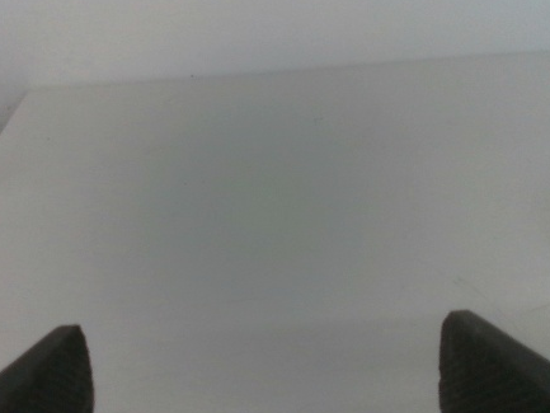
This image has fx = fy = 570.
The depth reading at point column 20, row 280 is 35 cm.
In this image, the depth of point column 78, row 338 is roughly 11 cm.
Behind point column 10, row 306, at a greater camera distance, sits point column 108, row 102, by 25 cm.
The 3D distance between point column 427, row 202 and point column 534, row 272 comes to 9 cm.
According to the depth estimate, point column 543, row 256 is 35 cm from the camera.
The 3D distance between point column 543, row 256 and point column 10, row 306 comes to 32 cm.
